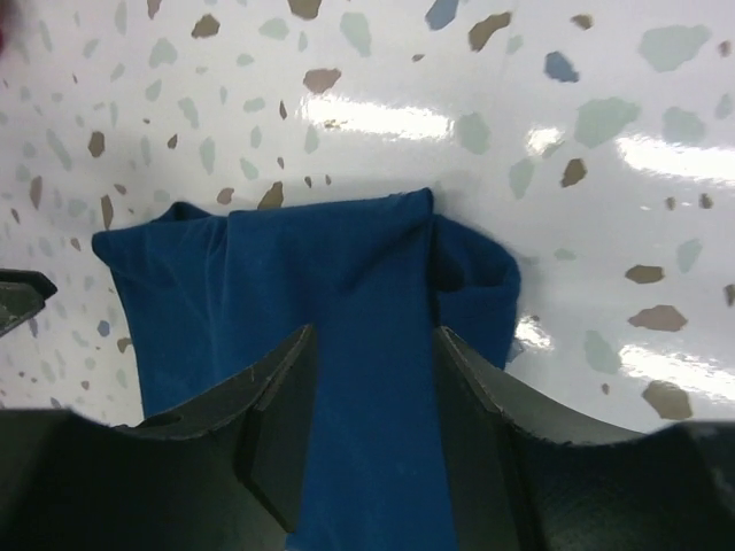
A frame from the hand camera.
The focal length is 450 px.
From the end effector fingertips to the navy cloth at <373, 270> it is 6.2 centimeters.
